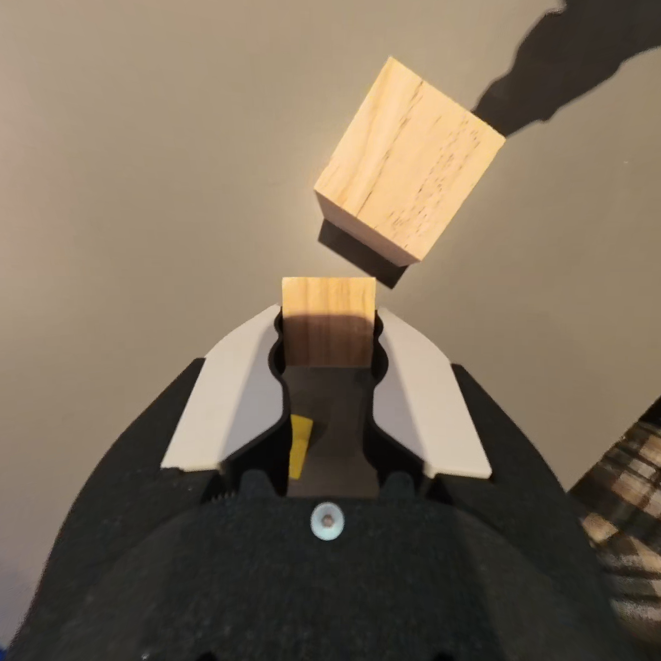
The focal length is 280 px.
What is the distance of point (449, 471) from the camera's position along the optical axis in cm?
6.2

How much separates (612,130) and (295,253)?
0.564 ft

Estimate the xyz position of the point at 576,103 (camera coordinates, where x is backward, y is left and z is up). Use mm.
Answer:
(-138, -122, 113)

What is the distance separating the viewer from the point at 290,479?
0.185 meters

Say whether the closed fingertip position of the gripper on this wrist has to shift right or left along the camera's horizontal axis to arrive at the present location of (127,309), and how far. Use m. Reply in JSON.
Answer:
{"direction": "left", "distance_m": 0.124}

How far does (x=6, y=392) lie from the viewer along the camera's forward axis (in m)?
0.185

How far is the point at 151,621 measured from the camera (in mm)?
38

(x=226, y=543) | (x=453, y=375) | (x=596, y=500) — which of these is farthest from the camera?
(x=596, y=500)

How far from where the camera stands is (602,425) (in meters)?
0.165

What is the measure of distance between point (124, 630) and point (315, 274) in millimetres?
144

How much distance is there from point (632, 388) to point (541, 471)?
16.1cm

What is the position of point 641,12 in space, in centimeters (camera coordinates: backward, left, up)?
(-13.0, -14.6, 14.9)

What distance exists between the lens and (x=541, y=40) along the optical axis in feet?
0.439

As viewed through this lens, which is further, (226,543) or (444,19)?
(444,19)

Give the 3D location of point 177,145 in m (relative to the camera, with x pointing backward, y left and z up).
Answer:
(-0.152, 0.084, 0.101)

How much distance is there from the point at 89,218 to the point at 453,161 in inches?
7.68

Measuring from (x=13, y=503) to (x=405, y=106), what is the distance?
0.342 metres

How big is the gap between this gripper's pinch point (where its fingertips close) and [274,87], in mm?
120

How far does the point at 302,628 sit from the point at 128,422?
0.196 metres

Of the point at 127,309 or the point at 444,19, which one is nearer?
the point at 444,19

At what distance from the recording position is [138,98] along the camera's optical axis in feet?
0.489

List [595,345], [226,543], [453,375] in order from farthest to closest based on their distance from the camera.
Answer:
[595,345] > [453,375] > [226,543]

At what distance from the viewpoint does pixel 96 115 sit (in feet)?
0.497

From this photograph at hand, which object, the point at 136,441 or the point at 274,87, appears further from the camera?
the point at 274,87

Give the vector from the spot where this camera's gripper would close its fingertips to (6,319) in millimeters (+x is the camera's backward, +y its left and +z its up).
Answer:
(-32, 204, -3)

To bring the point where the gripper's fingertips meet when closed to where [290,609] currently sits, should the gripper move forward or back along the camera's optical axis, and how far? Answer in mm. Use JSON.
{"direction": "back", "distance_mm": 104}

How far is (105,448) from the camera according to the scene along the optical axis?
188 millimetres
